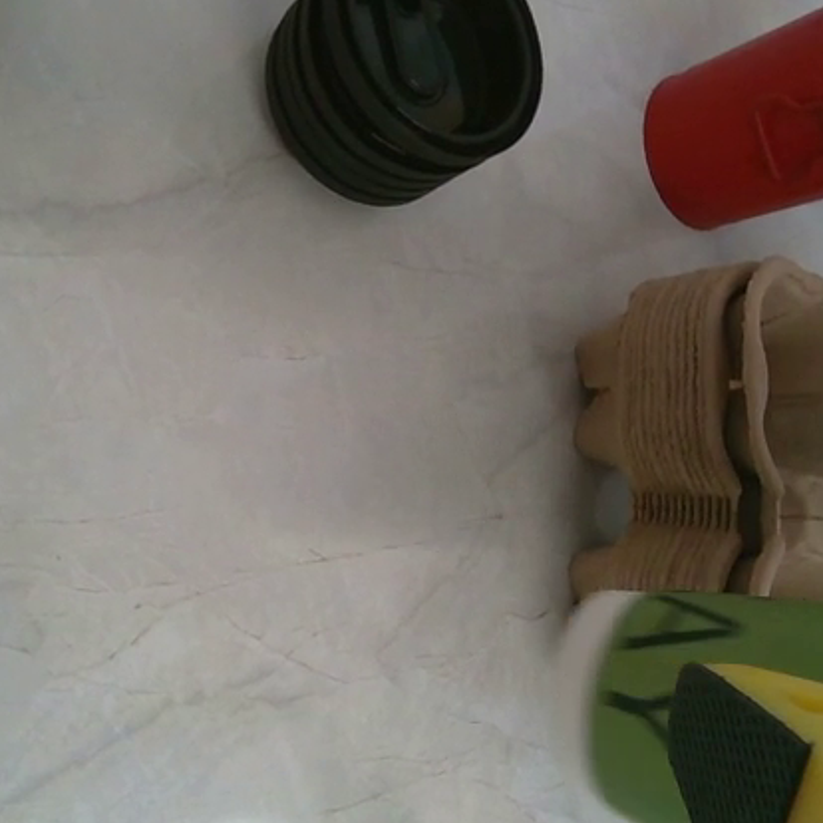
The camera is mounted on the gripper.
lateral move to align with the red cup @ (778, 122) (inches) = right 9
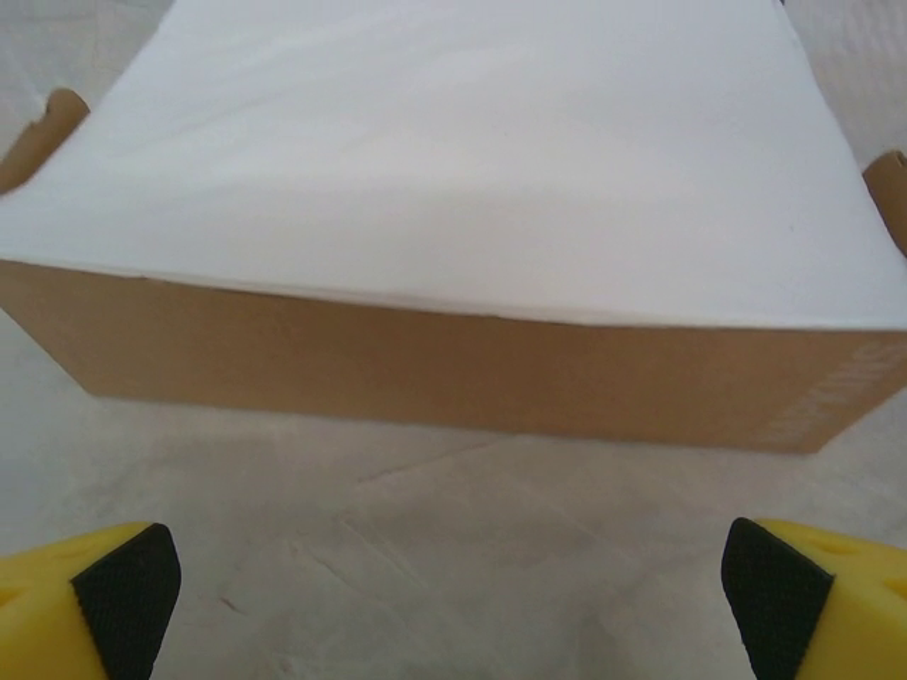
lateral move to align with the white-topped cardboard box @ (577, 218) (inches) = right 1
